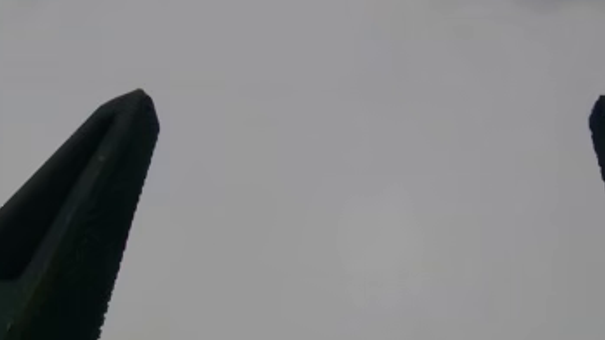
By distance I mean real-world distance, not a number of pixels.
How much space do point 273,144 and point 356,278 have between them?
95 millimetres

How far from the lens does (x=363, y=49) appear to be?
0.390 m

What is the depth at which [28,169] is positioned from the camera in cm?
29.8

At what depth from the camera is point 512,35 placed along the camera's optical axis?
0.413 meters

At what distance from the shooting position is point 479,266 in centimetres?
26.9

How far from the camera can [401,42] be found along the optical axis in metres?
0.398

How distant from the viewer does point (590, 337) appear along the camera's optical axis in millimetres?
245

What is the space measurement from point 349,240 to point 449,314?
5.8 centimetres

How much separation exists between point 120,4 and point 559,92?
31.7cm

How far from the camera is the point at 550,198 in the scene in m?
0.300

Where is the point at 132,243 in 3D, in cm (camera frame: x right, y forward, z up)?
(-7.9, 26.9, -3.4)

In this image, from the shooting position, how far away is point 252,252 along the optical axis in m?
0.269

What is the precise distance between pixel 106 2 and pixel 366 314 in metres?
0.301

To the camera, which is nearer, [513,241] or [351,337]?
[351,337]

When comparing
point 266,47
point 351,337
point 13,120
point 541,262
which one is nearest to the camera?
point 351,337

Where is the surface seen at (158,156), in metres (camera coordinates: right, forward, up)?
(-0.077, 0.308, 0.007)

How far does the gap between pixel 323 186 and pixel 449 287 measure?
8.3 cm

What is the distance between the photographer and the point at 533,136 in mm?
336

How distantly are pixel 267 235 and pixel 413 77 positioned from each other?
0.526 feet

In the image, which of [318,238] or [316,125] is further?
[316,125]

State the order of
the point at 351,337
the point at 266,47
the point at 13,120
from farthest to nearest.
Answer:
the point at 266,47
the point at 13,120
the point at 351,337

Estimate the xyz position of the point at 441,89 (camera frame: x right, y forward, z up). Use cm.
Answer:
(9.1, 36.3, 5.3)

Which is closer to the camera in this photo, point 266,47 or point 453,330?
point 453,330
